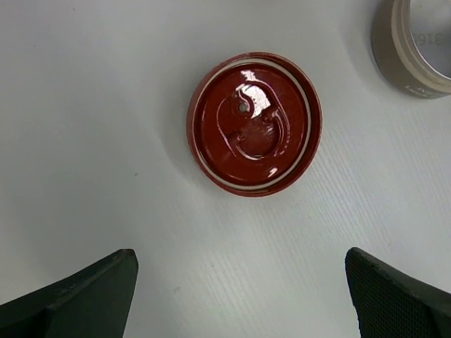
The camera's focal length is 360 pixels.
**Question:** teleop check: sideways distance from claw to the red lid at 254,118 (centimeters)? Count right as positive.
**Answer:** 1.3

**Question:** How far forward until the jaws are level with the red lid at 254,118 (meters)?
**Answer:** 0.176

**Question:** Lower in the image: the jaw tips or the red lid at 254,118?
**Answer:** the jaw tips

